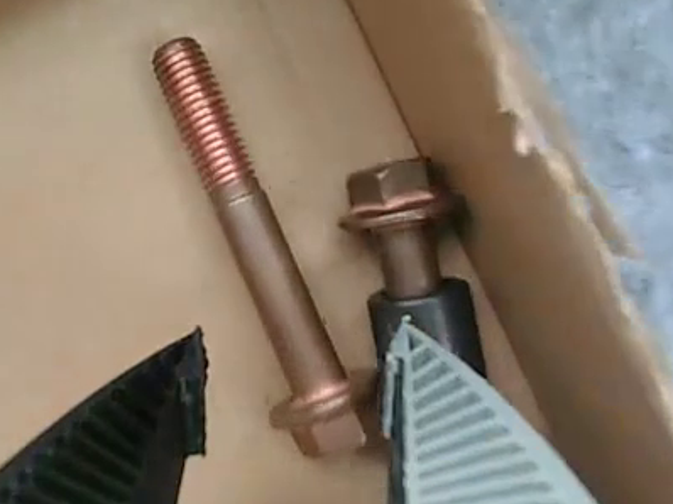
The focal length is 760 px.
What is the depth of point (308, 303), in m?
0.14
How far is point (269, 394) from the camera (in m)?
0.15
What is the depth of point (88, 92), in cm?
14.7
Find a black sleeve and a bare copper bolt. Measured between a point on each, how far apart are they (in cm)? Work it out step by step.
Black sleeve: at (420, 303), depth ≈ 13.0 cm
Bare copper bolt: at (251, 252), depth ≈ 13.9 cm
Gap across the image ≈ 3.0 cm
Depth gap = 13.9 - 13.0 = 0.9 cm
Straight-line distance = sqrt(gap across the image^2 + depth gap^2) = sqrt(3.0^2 + 0.9^2) = 3.1 cm
